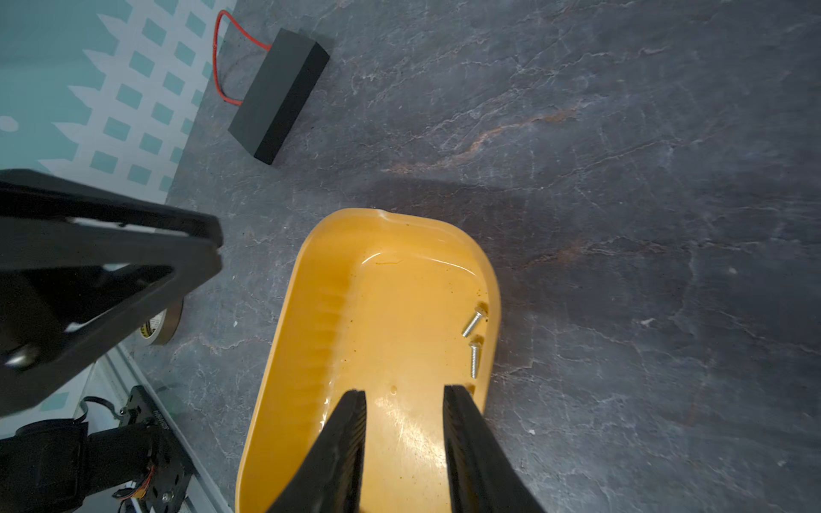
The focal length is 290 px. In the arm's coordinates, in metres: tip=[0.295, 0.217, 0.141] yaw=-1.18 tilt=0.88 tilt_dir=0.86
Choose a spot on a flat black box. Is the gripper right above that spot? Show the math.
Flat black box: pixel (279, 95)
Where the gripper would land: (495, 375)
Gap right in the picture ~ -0.246 m
Gap up in the picture ~ 0.313 m
Picture right, in the arm's axes = (cos(yaw), sin(yaw)) = (cos(-1.18), sin(-1.18)) = (0.381, -0.925)
Picture up, in the arm's axes = (-sin(yaw), cos(yaw)) = (0.925, 0.381)
Move = gap right * picture right + gap up * picture up = -0.246 * (0.381, -0.925) + 0.313 * (0.925, 0.381) = (0.196, 0.347) m
Goal = tip + move = (0.295, 0.217) + (0.196, 0.347) = (0.491, 0.564) m
Length of the move = sqrt(0.196**2 + 0.347**2) = 0.399 m
Lined up (within 0.02 m)? 0.399 >= 0.02, so no
